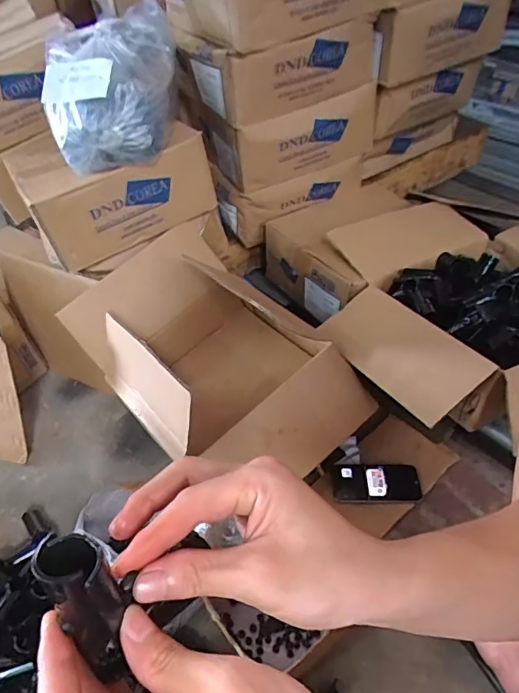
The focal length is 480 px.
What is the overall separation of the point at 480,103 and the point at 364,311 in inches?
53.91

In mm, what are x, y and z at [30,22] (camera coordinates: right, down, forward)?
(-590, -830, 1272)

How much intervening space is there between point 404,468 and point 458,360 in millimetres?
230

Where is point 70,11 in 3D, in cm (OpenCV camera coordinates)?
(-58.1, -102.5, 152.7)

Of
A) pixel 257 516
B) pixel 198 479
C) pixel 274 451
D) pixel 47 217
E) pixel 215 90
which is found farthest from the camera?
pixel 215 90

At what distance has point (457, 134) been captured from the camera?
4.143 feet

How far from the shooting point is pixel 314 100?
96.9 centimetres

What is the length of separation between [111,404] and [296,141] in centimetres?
66.5

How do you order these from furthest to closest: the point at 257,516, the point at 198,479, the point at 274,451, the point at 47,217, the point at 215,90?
1. the point at 215,90
2. the point at 47,217
3. the point at 274,451
4. the point at 198,479
5. the point at 257,516

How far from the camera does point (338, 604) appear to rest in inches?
8.77

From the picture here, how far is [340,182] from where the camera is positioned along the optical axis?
43.10 inches

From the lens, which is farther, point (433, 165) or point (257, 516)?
point (433, 165)

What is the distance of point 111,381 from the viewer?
86.9cm

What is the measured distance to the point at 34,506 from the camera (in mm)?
820

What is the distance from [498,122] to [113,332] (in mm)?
1683

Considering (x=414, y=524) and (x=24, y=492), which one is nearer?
(x=414, y=524)

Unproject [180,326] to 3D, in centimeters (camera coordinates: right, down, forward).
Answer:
(-16.4, -4.1, 99.4)

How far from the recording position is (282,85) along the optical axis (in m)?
0.93

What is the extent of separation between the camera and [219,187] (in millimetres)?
1085

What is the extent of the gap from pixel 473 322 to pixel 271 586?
2.186 feet

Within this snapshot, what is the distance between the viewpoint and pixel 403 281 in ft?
2.79

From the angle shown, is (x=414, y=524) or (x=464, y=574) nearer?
(x=464, y=574)

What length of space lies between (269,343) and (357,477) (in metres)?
0.31
